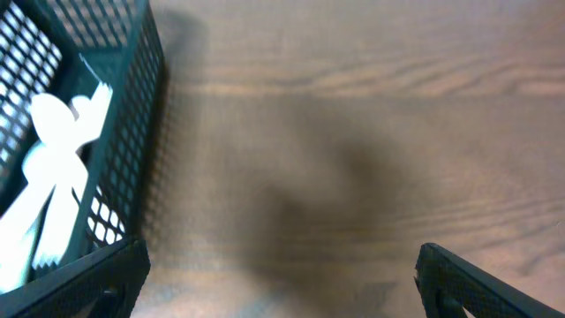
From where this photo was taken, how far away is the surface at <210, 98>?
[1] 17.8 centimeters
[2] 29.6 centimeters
2
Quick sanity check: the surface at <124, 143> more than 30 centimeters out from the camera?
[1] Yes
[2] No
2
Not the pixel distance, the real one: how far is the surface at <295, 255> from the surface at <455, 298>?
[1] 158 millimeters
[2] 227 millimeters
1
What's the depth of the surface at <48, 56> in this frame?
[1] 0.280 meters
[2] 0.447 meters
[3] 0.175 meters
1
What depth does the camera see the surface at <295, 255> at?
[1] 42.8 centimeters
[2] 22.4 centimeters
2
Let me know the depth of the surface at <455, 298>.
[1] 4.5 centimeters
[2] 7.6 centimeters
2
